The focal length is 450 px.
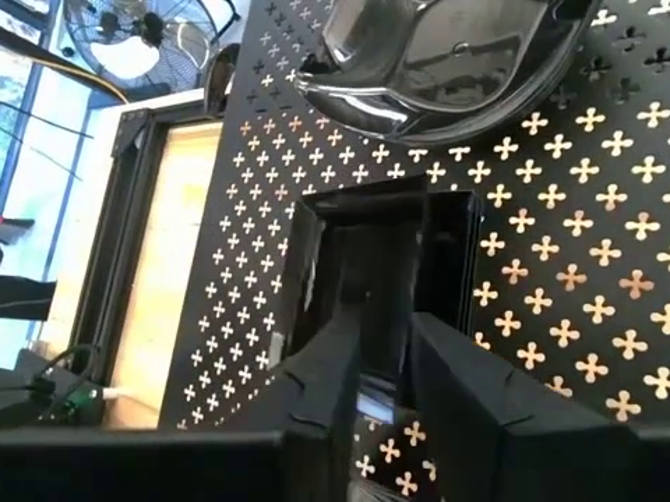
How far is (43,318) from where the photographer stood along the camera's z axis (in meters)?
0.868

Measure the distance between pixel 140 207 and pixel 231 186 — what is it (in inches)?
14.08

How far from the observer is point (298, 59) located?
0.216 m

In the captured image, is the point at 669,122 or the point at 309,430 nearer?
the point at 309,430

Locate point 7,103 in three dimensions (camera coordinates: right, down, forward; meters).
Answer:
(-2.000, -0.900, 2.797)

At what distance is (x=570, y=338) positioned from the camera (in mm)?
126

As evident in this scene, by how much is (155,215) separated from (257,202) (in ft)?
1.174

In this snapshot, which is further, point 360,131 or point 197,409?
point 197,409

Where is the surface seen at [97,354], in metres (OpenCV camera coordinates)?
(-0.269, 0.118, 0.517)

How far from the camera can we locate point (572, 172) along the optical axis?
0.134 meters

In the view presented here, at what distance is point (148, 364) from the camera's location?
0.479m

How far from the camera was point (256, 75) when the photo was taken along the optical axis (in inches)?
9.02

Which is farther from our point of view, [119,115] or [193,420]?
[119,115]

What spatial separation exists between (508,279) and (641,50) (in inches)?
3.03

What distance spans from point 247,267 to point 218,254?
0.022 meters

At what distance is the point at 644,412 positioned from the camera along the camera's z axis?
11.3cm

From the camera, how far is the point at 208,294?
21.7 cm
